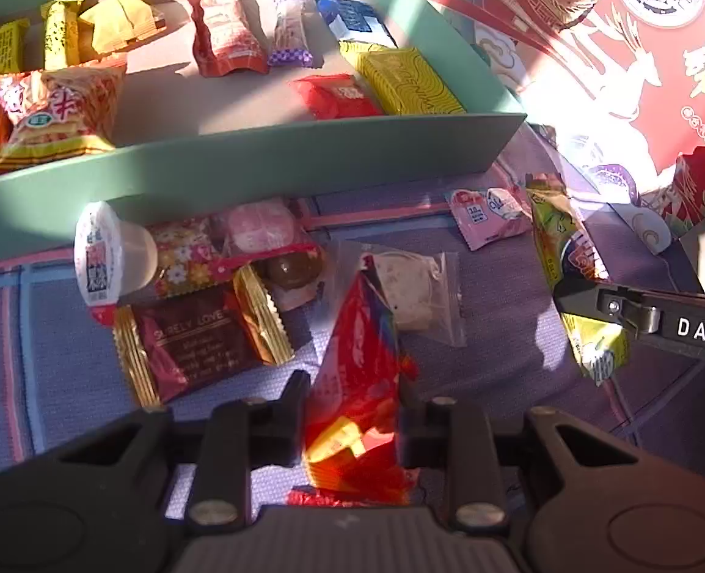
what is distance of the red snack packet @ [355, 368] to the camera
Roughly 12.9 cm.

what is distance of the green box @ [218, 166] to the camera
Roughly 19.6 cm.

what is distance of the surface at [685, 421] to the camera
Roughly 26.0 cm.

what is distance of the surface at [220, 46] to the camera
Roughly 27.9 cm.

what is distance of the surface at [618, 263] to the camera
Roughly 31.1 cm.

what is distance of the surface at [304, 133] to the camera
Roughly 20.0 cm.

